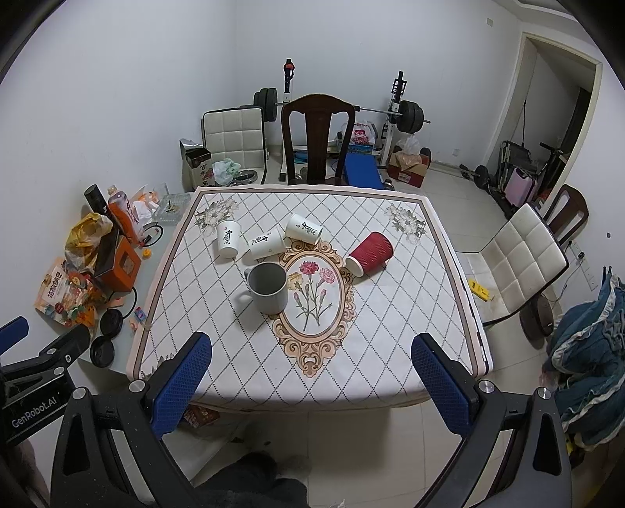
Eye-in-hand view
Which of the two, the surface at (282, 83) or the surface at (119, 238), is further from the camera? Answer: the surface at (282, 83)
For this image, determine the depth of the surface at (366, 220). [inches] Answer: 30.0 inches
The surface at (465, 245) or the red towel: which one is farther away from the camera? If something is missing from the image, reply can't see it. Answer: can't see it
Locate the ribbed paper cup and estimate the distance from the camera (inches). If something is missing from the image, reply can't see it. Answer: (369, 253), 23.3 inches
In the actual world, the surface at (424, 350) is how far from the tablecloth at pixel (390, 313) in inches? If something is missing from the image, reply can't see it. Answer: 19.5 inches
